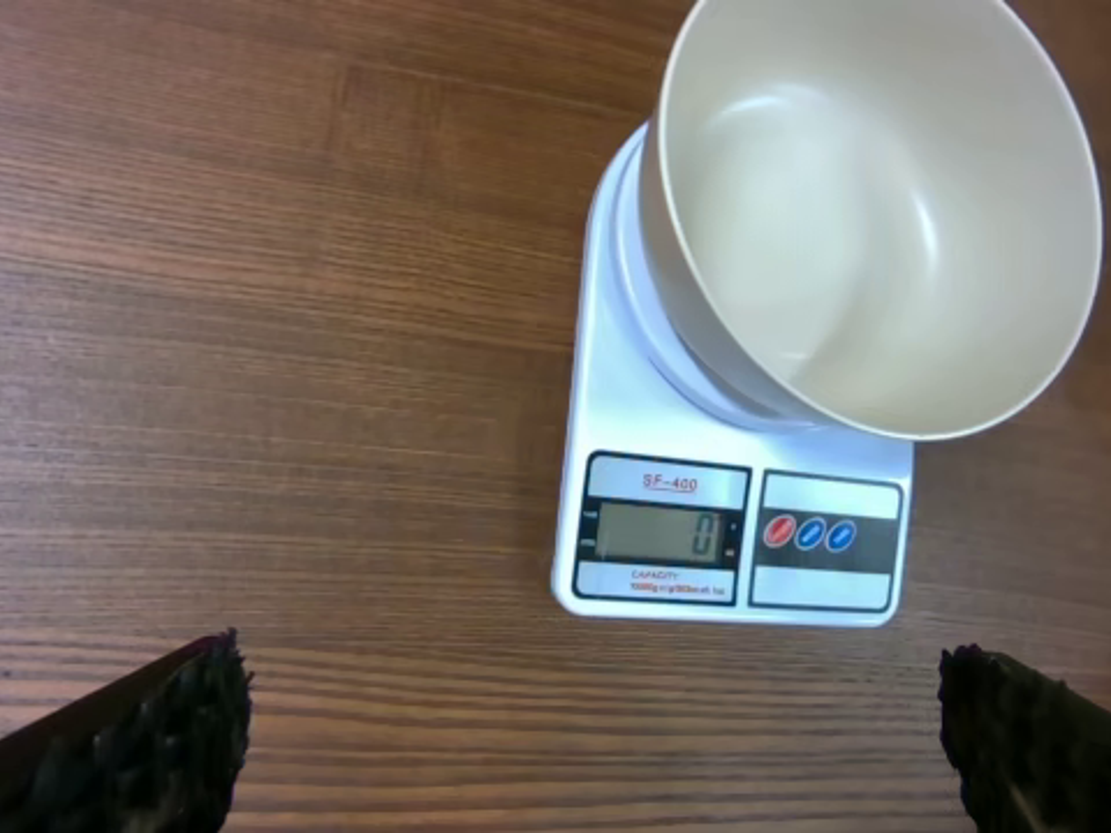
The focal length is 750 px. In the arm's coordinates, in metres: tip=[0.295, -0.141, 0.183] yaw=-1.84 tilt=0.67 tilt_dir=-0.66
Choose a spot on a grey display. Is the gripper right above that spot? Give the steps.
Grey display: at (653, 533)
Going straight down, the gripper lands at: (456, 584)
Error right in the picture ≈ 0.071 m
Error up in the picture ≈ 0.020 m
Picture right, in the arm's axes = (cos(yaw), sin(yaw)) = (cos(-1.84), sin(-1.84)) = (-0.266, -0.964)
Picture up, in the arm's axes = (-sin(yaw), cos(yaw)) = (0.964, -0.266)
Move = error right · picture right + error up · picture up = 0.071 · (-0.266, -0.964) + 0.020 · (0.964, -0.266) = (0.000, -0.074) m
New position = tip + move = (0.295, -0.141) + (0.000, -0.074) = (0.295, -0.215) m
Distance to move = √(0.000² + (-0.074)²) = 0.074 m
Lined up (within 0.02 m)? 0.074 ≥ 0.02, so no
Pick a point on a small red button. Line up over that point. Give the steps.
Small red button: at (783, 524)
Going straight down, the gripper lands at: (456, 584)
Error right in the picture ≈ 0.127 m
Error up in the picture ≈ 0.024 m
Picture right, in the arm's axes = (cos(yaw), sin(yaw)) = (cos(-1.84), sin(-1.84)) = (-0.266, -0.964)
Picture up, in the arm's axes = (-sin(yaw), cos(yaw)) = (0.964, -0.266)
Move = error right · picture right + error up · picture up = 0.127 · (-0.266, -0.964) + 0.024 · (0.964, -0.266) = (-0.011, -0.129) m
New position = tip + move = (0.295, -0.141) + (-0.011, -0.129) = (0.284, -0.270) m
Distance to move = √((-0.011)² + (-0.129)²) = 0.129 m
Lined up before moving (within 0.02 m)? 0.129 ≥ 0.02, so no
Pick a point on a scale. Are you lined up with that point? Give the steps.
Scale: at (732, 505)
Going straight down, the gripper lands at: (456, 584)
Error right in the picture ≈ 0.104 m
Error up in the picture ≈ 0.031 m
Picture right, in the arm's axes = (cos(yaw), sin(yaw)) = (cos(-1.84), sin(-1.84)) = (-0.266, -0.964)
Picture up, in the arm's axes = (-sin(yaw), cos(yaw)) = (0.964, -0.266)
Move = error right · picture right + error up · picture up = 0.104 · (-0.266, -0.964) + 0.031 · (0.964, -0.266) = (0.002, -0.109) m
New position = tip + move = (0.295, -0.141) + (0.002, -0.109) = (0.297, -0.250) m
Distance to move = √(0.002² + (-0.109)²) = 0.109 m
Lined up (within 0.02 m)? 0.109 ≥ 0.02, so no
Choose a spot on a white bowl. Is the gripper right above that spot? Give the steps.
White bowl: at (871, 193)
Going straight down, the gripper lands at: (456, 584)
Error right in the picture ≈ 0.153 m
Error up in the picture ≈ 0.156 m
Picture right, in the arm's axes = (cos(yaw), sin(yaw)) = (cos(-1.84), sin(-1.84)) = (-0.266, -0.964)
Picture up, in the arm's axes = (-sin(yaw), cos(yaw)) = (0.964, -0.266)
Move = error right · picture right + error up · picture up = 0.153 · (-0.266, -0.964) + 0.156 · (0.964, -0.266) = (0.110, -0.189) m
New position = tip + move = (0.295, -0.141) + (0.110, -0.189) = (0.405, -0.330) m
Distance to move = √(0.110² + (-0.189)²) = 0.219 m
Lined up (within 0.02 m)? 0.219 ≥ 0.02, so no
